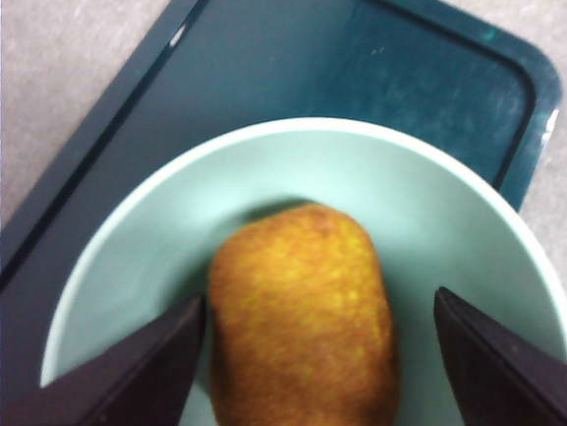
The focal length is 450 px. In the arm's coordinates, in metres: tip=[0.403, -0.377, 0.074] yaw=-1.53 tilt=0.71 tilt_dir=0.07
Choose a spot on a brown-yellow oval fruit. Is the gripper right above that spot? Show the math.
Brown-yellow oval fruit: at (306, 324)
Spot straight below the gripper: (325, 302)
Offset right in the picture: about -0.005 m
Offset up in the picture: about -0.006 m
Picture right, in the arm's axes = (cos(yaw), sin(yaw)) = (cos(-1.53), sin(-1.53)) = (0.041, -0.999)
Picture up, in the arm's axes = (-sin(yaw), cos(yaw)) = (0.999, 0.041)
Move = offset right * picture right + offset up * picture up = -0.005 * (0.041, -0.999) + (-0.006) * (0.999, 0.041) = (-0.006, 0.005) m
New position = tip + move = (0.403, -0.377) + (-0.006, 0.005) = (0.397, -0.372) m
Distance to move = sqrt((-0.006)^2 + 0.005^2) = 0.008 m
Lined up (within 0.02 m)? 0.008 < 0.02, so yes
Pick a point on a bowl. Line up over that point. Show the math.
Bowl: at (393, 155)
Spot straight below the gripper: (325, 302)
Offset right in the picture: about 0.020 m
Offset up in the picture: about 0.039 m
Picture right, in the arm's axes = (cos(yaw), sin(yaw)) = (cos(-1.53), sin(-1.53)) = (0.041, -0.999)
Picture up, in the arm's axes = (-sin(yaw), cos(yaw)) = (0.999, 0.041)
Move = offset right * picture right + offset up * picture up = 0.020 * (0.041, -0.999) + 0.039 * (0.999, 0.041) = (0.040, -0.018) m
New position = tip + move = (0.403, -0.377) + (0.040, -0.018) = (0.443, -0.395) m
Distance to move = sqrt(0.040^2 + (-0.018)^2) = 0.044 m
Lined up before moving (within 0.02 m)? 0.044 >= 0.02, so no
